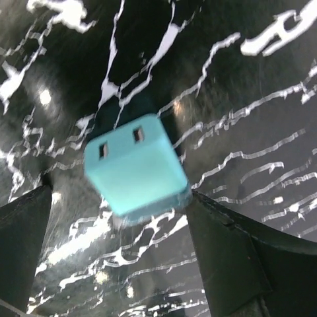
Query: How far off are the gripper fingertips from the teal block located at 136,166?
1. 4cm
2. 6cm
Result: 1
